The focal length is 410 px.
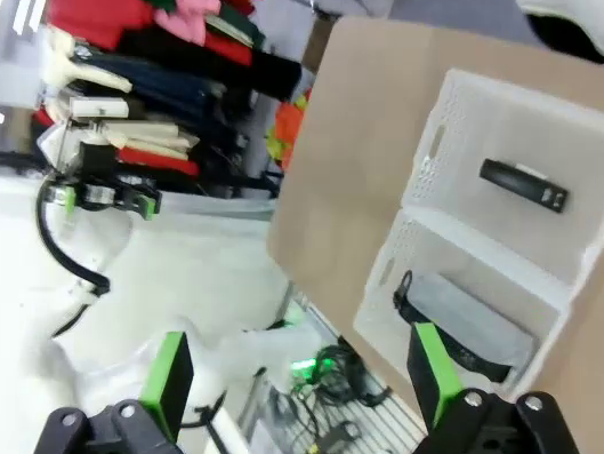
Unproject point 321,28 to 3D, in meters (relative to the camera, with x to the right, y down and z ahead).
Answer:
(0.105, -1.044, 2.014)

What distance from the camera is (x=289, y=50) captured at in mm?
2652

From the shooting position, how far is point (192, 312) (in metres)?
2.08

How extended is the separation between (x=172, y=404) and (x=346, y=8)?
2427 mm

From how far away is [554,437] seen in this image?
77 mm

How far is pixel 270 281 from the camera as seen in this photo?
2292 mm

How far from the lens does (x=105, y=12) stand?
1323 millimetres

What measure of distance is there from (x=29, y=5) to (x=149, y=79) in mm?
3952

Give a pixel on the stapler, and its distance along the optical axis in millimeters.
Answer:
(522, 183), 464 millimeters

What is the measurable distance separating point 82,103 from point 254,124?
2565 millimetres

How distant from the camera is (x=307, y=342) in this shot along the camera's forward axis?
1.02m

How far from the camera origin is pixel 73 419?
8.7 cm

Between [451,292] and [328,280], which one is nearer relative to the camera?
[451,292]

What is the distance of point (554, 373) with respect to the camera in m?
0.44

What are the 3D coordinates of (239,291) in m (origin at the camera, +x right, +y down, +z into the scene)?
(-0.336, 0.344, 2.197)

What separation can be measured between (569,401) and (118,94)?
181.6 centimetres

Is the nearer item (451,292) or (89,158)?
(89,158)

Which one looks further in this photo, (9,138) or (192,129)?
(9,138)
